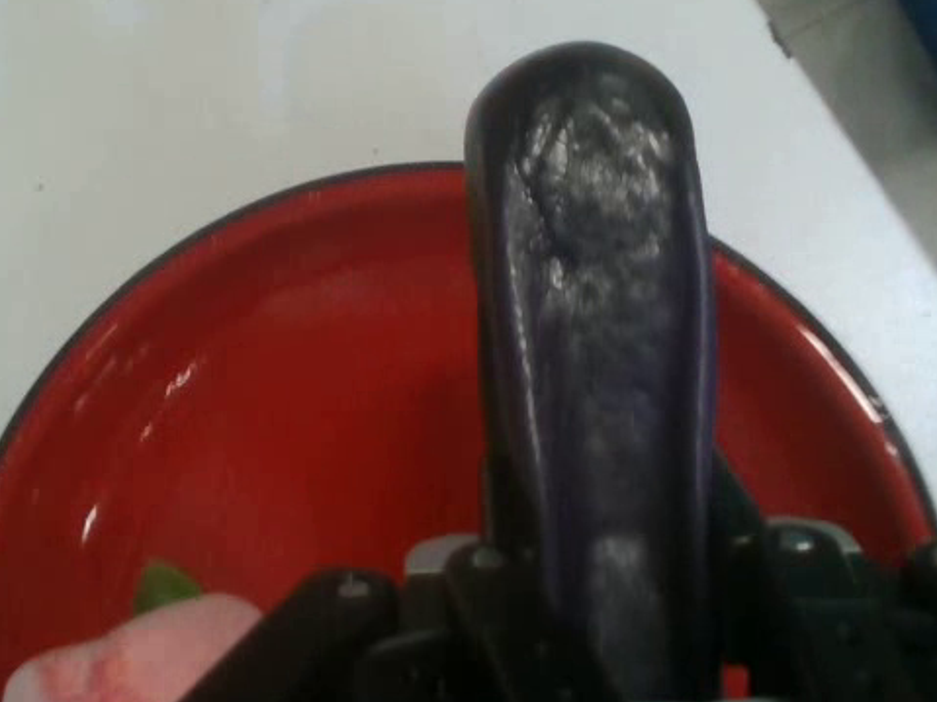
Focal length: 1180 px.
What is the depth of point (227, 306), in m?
0.33
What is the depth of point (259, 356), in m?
0.34
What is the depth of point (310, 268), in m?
0.33
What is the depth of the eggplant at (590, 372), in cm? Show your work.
Actual size: about 3.2 cm
Endpoints: (483, 379), (713, 366)
Apparent size = sqrt((713 - 483)^2 + (379 - 366)^2) = 230 px
Distance = focal length * actual size / apparent size = 1180 * 3.2 / 230 = 16.4 cm
